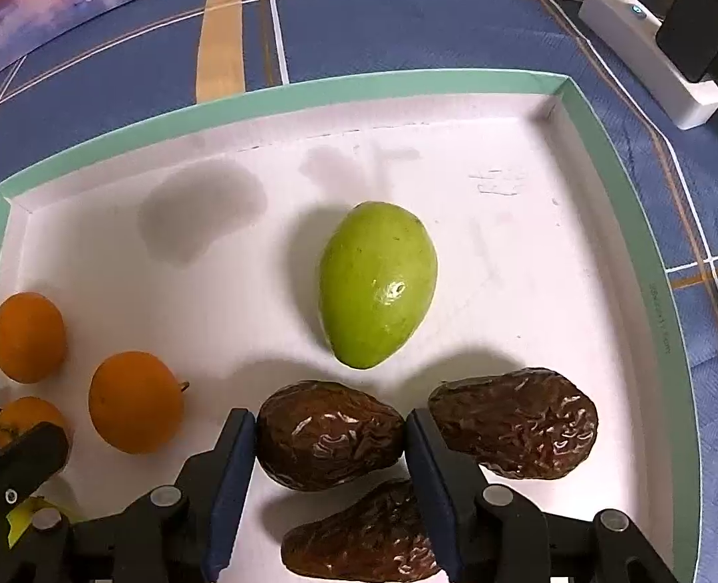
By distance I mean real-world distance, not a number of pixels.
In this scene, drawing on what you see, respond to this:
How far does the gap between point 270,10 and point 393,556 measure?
276 mm

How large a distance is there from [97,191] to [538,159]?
8.31 inches

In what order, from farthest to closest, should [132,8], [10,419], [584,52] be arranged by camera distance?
[132,8] > [584,52] > [10,419]

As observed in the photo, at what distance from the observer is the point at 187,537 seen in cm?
6.2

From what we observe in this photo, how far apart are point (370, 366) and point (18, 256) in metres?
0.188

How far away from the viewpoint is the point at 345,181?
0.542 ft

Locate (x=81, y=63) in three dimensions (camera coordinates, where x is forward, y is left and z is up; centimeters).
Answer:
(20.5, 19.1, 16.7)

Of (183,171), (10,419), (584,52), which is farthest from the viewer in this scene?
(584,52)

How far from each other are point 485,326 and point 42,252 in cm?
20.8

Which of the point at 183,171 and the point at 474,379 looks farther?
the point at 183,171

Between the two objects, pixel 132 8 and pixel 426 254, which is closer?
pixel 426 254

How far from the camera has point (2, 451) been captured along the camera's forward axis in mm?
85

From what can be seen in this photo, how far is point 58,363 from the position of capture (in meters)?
0.134

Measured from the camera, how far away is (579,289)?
14.9cm

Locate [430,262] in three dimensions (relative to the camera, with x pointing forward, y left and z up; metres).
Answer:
(0.122, -0.022, 0.009)

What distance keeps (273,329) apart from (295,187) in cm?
6.1

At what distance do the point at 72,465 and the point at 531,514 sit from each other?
6.63 inches

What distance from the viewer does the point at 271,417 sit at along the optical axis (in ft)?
0.360

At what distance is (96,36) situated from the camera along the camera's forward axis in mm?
218

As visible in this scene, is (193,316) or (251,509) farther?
(193,316)

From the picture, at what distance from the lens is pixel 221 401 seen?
138mm

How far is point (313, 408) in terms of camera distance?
0.357ft

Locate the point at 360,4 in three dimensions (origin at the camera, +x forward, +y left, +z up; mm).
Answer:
(204, -5, 175)
